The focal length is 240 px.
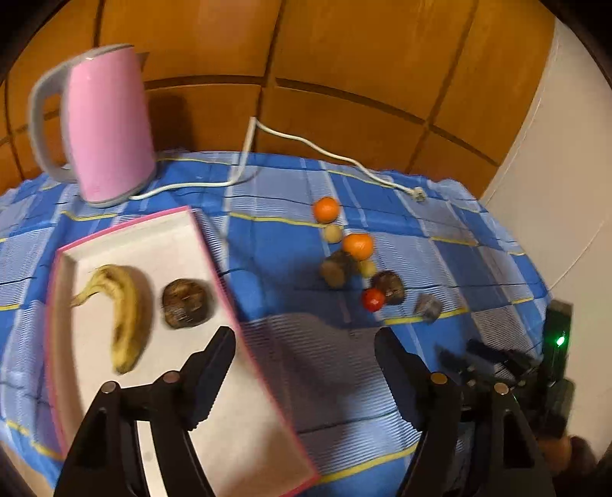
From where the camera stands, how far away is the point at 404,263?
1.058 ft

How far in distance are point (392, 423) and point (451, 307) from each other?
20.1cm

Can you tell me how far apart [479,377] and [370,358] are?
0.11 meters

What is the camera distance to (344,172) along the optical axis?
44.5cm

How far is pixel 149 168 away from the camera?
0.945ft

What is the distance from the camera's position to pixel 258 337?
19.4 centimetres

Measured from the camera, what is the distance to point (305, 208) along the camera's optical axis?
34.6 centimetres

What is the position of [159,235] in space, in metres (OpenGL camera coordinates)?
(-0.173, 0.038, -0.243)

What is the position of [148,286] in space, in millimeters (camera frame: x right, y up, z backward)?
(-158, -20, -201)

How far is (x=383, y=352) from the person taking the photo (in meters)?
0.10

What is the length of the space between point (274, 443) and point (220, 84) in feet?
1.74

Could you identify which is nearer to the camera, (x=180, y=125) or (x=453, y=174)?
(x=180, y=125)

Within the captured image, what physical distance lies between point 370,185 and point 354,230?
0.547 ft

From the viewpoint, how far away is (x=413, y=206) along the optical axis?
0.45 metres

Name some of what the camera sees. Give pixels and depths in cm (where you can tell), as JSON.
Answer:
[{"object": "pink-rimmed tray", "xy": [199, 344]}, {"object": "dark round fruit", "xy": [185, 304], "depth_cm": 17.7}, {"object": "banana", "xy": [126, 313], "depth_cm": 15.4}, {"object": "pink kettle", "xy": [111, 125]}]

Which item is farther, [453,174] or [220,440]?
[453,174]

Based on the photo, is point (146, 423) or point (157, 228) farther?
point (157, 228)

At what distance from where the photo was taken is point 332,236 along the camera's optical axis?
0.988 feet
